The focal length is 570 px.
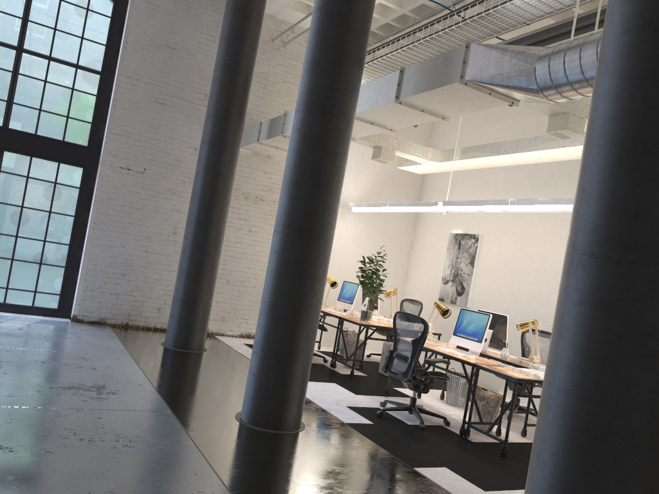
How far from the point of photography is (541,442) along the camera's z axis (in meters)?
2.23

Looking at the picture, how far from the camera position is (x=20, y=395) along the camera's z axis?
4463 mm

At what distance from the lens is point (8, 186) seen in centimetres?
789

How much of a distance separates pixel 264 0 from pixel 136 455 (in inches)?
245

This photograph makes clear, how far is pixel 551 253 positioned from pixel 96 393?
6033 mm

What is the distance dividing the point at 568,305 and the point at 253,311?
7.50 metres

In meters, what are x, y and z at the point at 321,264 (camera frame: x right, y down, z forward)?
(-0.07, 0.07, 4.81)

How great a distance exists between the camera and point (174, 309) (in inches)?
295

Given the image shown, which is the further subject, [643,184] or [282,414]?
[282,414]

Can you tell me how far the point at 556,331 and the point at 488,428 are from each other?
403cm

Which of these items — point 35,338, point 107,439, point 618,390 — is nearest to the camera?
point 618,390

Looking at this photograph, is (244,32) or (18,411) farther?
(244,32)

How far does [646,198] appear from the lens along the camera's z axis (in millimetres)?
2038

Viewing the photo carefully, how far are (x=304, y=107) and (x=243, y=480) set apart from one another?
2.94 metres

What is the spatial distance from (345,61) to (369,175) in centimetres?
549

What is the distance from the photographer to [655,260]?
6.60ft

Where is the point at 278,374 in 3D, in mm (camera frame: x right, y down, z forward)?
(-422, 975, 4705)

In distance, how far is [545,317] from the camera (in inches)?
308

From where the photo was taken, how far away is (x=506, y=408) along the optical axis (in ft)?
17.7

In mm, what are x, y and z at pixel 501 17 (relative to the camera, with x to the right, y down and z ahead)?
(2005, -2783, 6647)

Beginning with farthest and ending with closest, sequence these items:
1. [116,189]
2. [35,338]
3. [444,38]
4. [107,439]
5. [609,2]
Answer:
1. [116,189]
2. [444,38]
3. [35,338]
4. [107,439]
5. [609,2]

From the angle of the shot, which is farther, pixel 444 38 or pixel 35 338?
pixel 444 38

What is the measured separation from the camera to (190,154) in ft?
28.6
